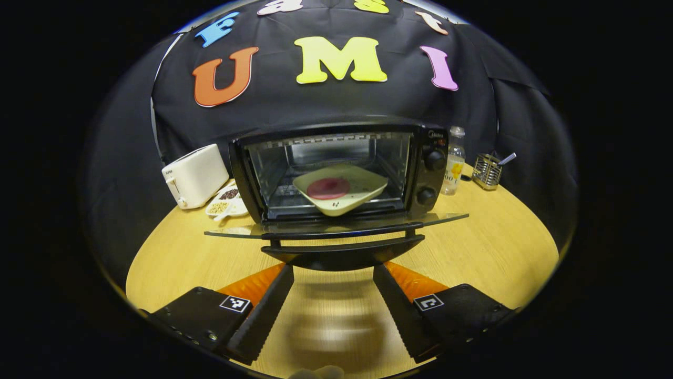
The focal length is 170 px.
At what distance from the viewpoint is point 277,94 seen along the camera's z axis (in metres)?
0.455

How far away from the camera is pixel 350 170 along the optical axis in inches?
12.61

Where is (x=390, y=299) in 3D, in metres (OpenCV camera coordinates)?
(0.039, 0.085, 0.091)

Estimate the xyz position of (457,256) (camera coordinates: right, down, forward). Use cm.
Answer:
(19.0, 11.1, 19.4)

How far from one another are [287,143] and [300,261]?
0.534 feet

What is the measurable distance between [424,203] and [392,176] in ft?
0.273

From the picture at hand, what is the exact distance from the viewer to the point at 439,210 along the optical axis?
29.8 centimetres

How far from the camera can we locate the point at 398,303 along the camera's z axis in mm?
77

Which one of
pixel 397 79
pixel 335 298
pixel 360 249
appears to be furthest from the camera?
pixel 397 79

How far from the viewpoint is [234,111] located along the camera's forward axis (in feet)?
1.486

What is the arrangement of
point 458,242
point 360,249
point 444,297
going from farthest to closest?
point 458,242 > point 360,249 > point 444,297

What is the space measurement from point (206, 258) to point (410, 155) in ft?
1.287

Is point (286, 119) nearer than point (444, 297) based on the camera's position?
No

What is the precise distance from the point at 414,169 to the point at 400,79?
1.714 ft

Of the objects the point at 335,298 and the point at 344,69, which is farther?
the point at 344,69

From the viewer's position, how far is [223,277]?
0.609 ft

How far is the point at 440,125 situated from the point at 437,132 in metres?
0.534

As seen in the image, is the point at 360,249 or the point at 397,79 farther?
the point at 397,79

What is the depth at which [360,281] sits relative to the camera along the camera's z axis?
18.7 cm

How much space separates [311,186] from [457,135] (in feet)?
1.093

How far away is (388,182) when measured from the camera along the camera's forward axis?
303 mm

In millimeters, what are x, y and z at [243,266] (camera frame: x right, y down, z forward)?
(-144, 129, 211)

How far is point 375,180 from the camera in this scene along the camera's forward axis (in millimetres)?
284
